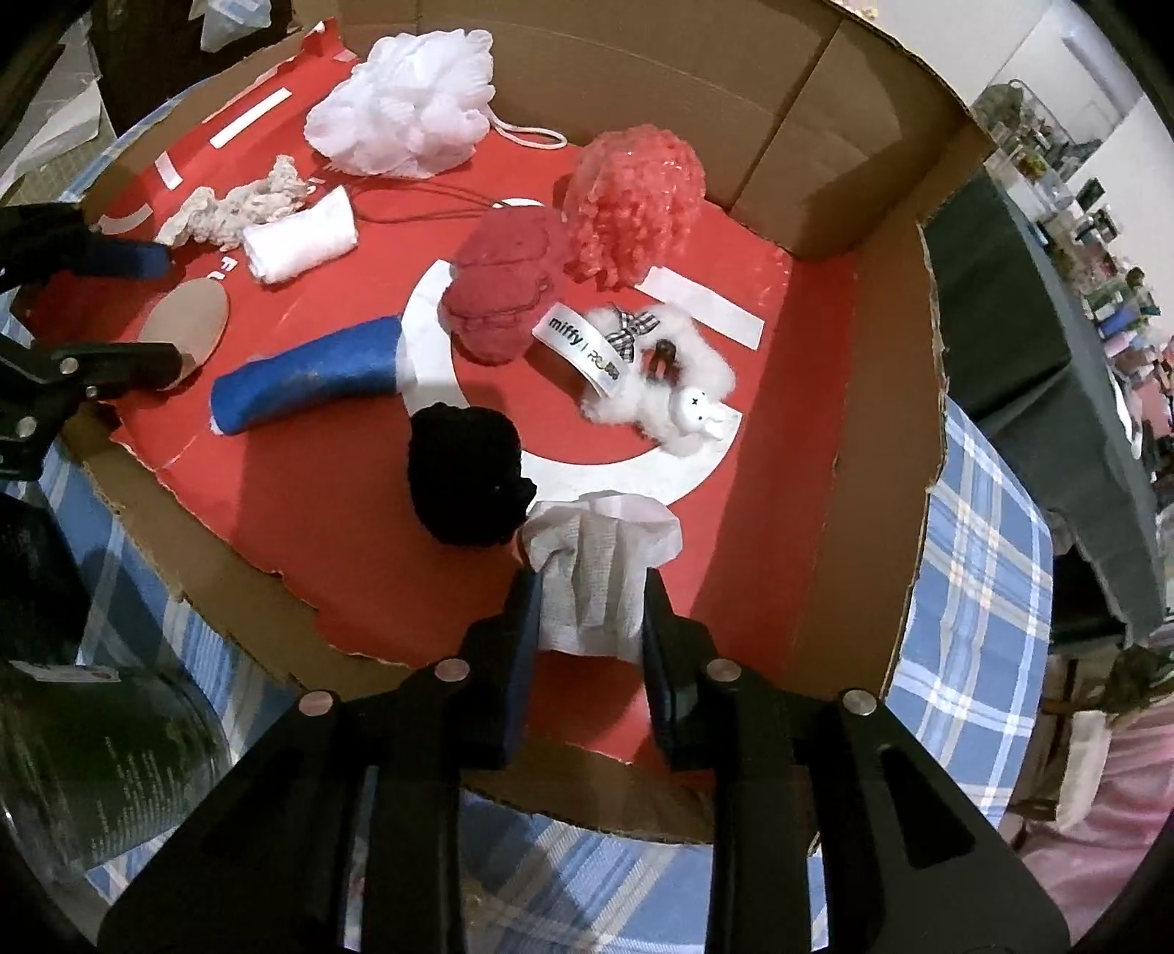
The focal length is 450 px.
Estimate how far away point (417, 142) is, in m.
0.152
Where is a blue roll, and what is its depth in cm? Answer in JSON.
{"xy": [352, 362], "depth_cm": 12.7}
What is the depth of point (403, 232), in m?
0.167
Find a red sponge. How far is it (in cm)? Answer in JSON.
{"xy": [511, 263], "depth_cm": 13.6}
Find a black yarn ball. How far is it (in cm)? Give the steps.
Position in the image: (470, 492)
Edge pixels: (468, 544), (476, 407)
Size in pixels = √((476 − 468)² + (544 − 407)²) = 137 px
Physical size ≈ 3.8 cm
Distance from the camera = focal length × physical size / size in pixels = 450 × 3.8 / 137 = 12.5 cm
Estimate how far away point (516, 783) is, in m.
0.087
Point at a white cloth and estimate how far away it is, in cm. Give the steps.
Position in the image: (593, 548)
Edge pixels: (582, 655), (609, 492)
Size in pixels = √((609 − 582)² + (655 − 492)²) = 165 px
Physical size ≈ 4.7 cm
Distance from the camera = focal length × physical size / size in pixels = 450 × 4.7 / 165 = 12.8 cm
